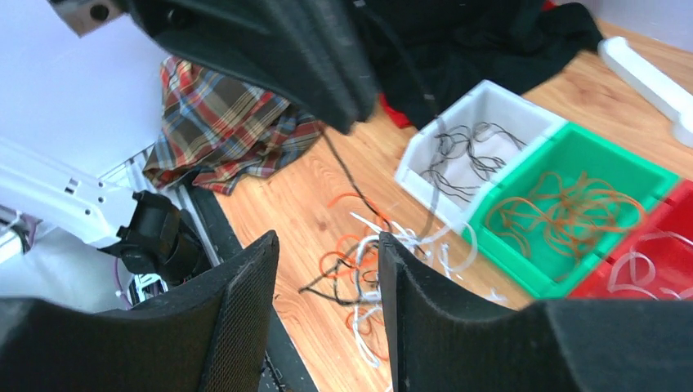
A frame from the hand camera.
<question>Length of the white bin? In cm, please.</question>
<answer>I'd guess 18.7 centimetres.</answer>
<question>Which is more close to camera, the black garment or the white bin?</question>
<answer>That's the white bin.</answer>
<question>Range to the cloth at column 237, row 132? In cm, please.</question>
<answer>About 55.9 centimetres from the camera.</answer>
